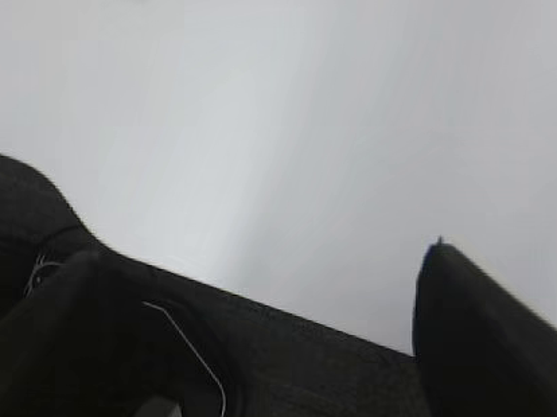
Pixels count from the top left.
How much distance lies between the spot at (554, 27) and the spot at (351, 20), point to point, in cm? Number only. 9.2
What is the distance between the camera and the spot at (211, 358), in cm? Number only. 106.2
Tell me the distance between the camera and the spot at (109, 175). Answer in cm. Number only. 29.4
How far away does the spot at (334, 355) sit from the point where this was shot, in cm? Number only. 107.6
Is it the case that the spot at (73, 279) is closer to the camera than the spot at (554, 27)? Yes
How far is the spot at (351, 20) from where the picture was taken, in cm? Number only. 29.9
